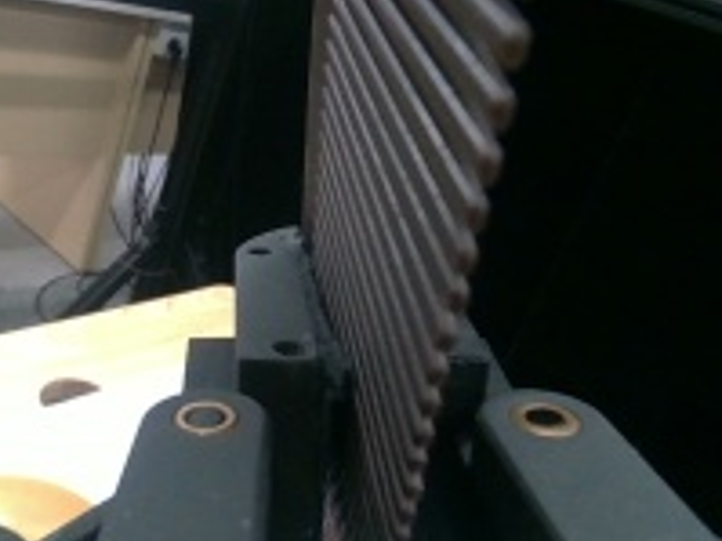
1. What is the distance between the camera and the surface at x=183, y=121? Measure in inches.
61.3 inches
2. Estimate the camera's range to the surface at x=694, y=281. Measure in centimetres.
118.0 centimetres
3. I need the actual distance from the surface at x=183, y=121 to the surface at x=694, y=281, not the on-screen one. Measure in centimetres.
95.6 centimetres
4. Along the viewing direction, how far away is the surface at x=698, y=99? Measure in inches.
45.2 inches
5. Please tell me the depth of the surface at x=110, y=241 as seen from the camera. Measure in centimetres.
200.3 centimetres
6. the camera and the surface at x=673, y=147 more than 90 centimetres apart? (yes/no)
yes
